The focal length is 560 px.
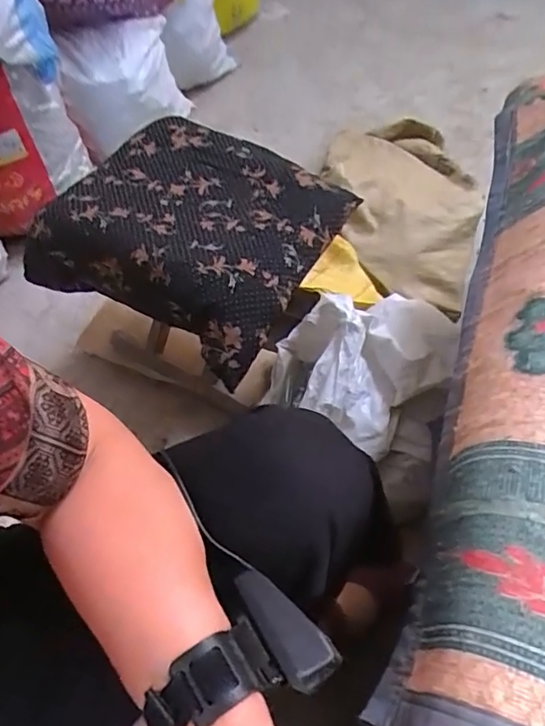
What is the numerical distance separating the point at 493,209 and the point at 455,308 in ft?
1.56

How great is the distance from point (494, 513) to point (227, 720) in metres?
0.20

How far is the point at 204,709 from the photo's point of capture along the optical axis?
27.6 centimetres

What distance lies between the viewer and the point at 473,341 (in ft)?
1.60

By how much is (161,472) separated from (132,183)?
0.54 m

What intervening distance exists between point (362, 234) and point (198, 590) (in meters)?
0.85

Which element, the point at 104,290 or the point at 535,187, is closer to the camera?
the point at 535,187

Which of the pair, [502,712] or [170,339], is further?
[170,339]

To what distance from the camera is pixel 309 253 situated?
2.371ft

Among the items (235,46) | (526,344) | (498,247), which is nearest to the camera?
(526,344)

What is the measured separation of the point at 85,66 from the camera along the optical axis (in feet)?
3.57

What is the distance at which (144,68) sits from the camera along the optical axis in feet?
3.58

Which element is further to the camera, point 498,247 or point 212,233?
point 212,233

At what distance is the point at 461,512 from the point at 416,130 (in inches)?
42.74

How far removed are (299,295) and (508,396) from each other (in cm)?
59.2

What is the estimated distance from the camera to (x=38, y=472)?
1.032 feet

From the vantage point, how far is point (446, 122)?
4.301 ft

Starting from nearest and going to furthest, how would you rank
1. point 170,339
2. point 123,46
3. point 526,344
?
point 526,344, point 170,339, point 123,46

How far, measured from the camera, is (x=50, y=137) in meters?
1.03

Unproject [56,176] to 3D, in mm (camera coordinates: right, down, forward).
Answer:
(-417, -359, 1071)

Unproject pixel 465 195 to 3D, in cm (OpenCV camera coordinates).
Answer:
(38.4, -33.2, 110.3)

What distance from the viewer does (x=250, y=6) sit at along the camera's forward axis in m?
1.35

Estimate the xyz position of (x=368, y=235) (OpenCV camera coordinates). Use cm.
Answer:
(18.2, -24.2, 105.5)
